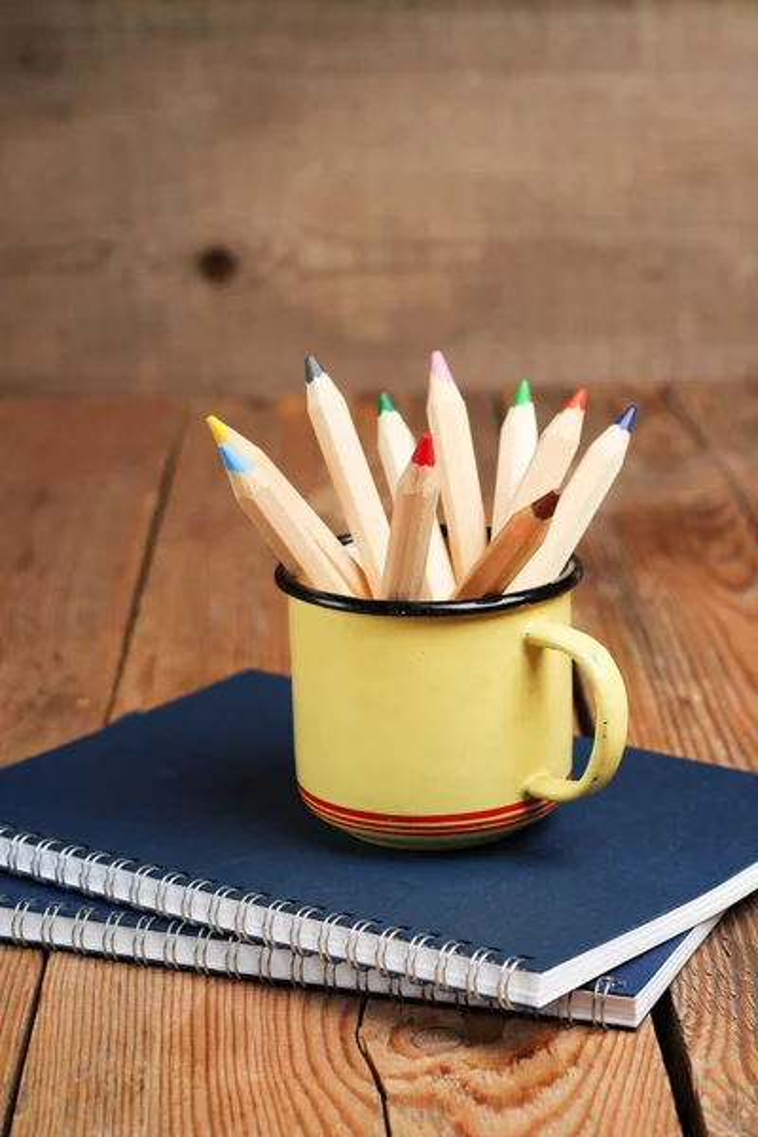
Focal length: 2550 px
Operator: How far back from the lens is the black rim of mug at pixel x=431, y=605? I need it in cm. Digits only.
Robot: 69.2
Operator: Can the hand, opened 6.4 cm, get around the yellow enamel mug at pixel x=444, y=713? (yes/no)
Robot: No.
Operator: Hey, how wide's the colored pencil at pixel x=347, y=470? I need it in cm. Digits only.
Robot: 1.0
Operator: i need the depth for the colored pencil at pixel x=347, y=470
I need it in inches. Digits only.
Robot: 28.6
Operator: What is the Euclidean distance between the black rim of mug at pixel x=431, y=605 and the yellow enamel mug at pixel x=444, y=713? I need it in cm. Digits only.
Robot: 3.1
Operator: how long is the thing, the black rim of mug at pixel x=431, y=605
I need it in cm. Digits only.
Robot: 8.0
